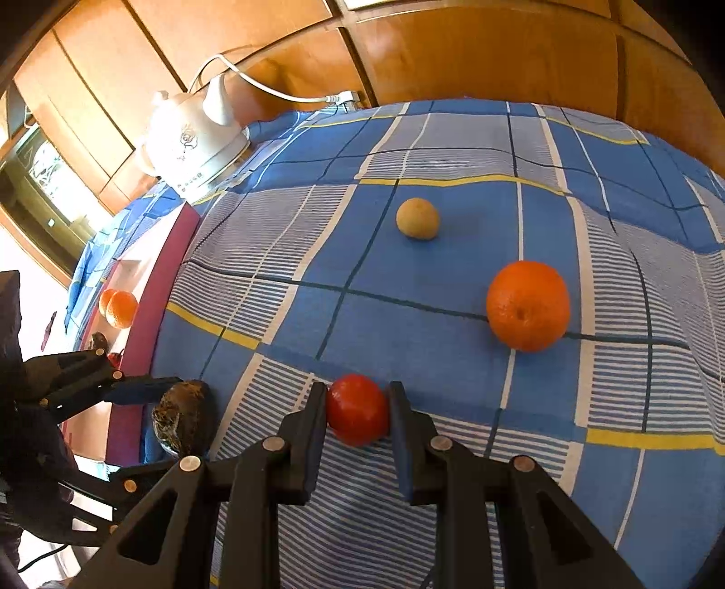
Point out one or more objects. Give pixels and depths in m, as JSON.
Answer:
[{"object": "small red fruit", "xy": [357, 408], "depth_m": 0.104}, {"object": "white electric kettle", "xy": [193, 141], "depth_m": 0.279}, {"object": "small pale yellow fruit", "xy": [418, 219], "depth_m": 0.152}]

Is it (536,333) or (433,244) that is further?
(433,244)

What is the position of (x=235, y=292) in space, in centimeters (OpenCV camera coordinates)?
(-8.8, -1.7, 19.0)

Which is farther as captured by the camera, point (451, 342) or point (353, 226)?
point (353, 226)

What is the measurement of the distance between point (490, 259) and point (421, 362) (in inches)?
2.76

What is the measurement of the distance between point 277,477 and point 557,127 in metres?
0.35

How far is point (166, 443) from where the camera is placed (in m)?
0.12

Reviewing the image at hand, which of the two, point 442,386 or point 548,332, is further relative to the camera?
point 442,386

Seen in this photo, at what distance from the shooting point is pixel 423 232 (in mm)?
155

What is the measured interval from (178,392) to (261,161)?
311 millimetres

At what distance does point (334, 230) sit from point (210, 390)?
0.14 meters

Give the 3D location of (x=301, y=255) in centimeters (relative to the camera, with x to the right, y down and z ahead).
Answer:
(-3.8, -4.3, 18.9)

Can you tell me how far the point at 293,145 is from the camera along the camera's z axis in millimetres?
306

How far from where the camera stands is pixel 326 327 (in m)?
0.15

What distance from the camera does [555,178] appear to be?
5.99 inches

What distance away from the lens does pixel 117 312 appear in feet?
0.68

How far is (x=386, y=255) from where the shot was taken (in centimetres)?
16.5

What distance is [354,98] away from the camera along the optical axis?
320mm
